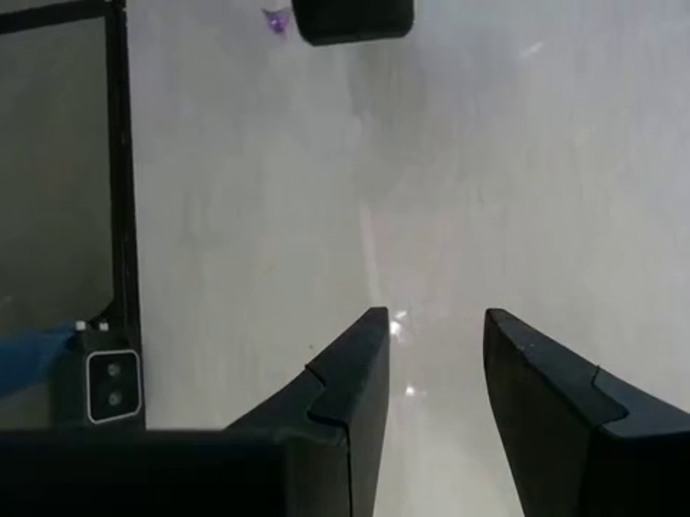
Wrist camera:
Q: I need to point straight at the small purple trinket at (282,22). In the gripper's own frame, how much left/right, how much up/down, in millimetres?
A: It's 102 mm left and 100 mm up.
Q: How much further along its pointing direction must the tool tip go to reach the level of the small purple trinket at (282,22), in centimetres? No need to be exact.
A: 30 cm ahead.
